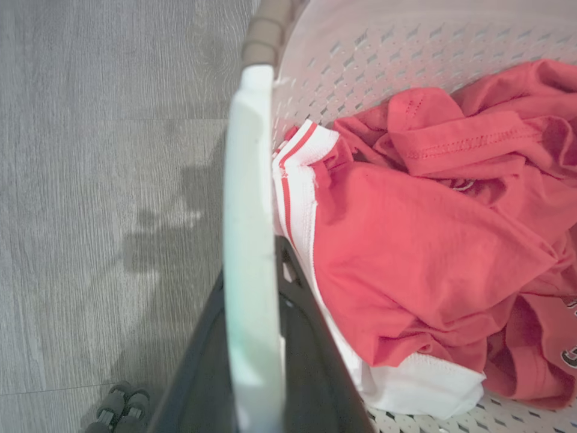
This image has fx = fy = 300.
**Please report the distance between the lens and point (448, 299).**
It's 6.5 inches away.

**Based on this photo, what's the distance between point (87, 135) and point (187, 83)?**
Roughly 5.2 inches.

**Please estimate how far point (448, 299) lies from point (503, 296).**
About 1.2 inches apart.

